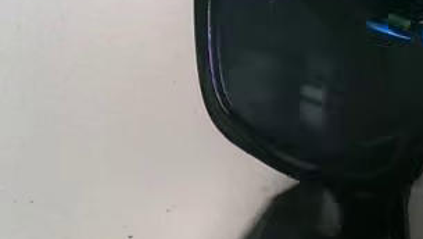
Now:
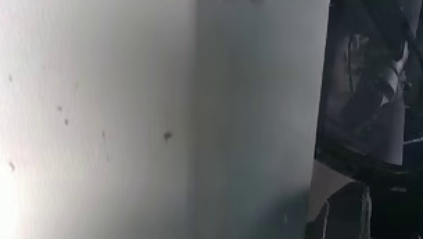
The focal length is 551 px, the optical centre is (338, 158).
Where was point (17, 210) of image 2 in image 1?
out of view
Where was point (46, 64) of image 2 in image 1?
out of view
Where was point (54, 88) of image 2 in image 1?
out of view
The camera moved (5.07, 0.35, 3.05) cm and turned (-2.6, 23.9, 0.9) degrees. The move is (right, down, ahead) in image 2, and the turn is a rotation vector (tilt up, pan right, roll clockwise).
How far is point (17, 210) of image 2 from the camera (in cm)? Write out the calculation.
Same point in image 1: out of view, so can't triangulate
Estimated depth ≈ 11.7 cm
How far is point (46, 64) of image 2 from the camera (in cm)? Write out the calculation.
Same point in image 1: out of view, so can't triangulate
Estimated depth ≈ 10.9 cm
